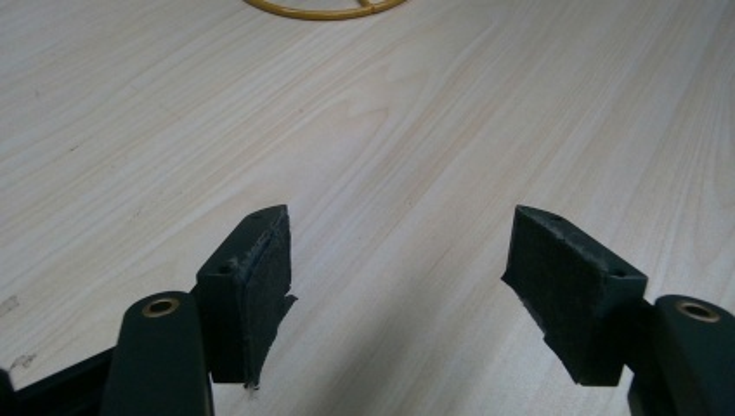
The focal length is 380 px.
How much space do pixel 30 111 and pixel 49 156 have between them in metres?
0.040

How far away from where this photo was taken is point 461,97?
22.1 centimetres

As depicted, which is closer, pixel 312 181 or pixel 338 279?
pixel 338 279

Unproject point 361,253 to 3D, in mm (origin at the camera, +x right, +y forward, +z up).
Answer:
(-3, 171, -21)

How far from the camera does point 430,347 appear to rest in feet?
0.496

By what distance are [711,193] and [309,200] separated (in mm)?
204

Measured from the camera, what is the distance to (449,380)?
14.5 cm

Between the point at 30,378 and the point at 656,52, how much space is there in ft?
1.229

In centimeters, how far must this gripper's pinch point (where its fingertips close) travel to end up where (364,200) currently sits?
7.4

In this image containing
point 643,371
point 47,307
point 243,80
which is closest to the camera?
point 643,371

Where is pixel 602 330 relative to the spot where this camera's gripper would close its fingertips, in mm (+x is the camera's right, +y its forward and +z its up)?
(35, -42, -16)

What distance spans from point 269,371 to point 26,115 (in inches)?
7.98

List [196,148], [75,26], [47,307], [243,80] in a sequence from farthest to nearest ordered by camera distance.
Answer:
[75,26], [243,80], [196,148], [47,307]

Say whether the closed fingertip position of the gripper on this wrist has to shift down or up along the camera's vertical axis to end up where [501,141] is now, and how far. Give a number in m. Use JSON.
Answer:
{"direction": "up", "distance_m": 0.044}

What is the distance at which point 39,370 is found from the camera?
14.5cm

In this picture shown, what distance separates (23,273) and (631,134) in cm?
31.1

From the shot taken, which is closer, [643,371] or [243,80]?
[643,371]

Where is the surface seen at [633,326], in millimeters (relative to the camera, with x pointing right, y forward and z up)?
(50, 70, -22)

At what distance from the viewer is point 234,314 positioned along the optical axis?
0.069 metres

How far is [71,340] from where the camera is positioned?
150 millimetres

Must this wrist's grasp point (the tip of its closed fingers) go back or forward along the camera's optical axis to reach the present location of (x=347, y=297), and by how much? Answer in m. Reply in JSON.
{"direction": "forward", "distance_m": 0.047}

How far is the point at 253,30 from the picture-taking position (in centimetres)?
25.0

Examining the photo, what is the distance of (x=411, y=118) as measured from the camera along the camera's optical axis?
0.697 ft

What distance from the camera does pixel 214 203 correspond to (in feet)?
0.600

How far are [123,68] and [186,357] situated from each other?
9.46 inches

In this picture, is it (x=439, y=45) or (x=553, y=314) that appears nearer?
(x=553, y=314)

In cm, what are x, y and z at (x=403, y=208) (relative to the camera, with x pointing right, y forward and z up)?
(1.7, 18.3, 0.0)
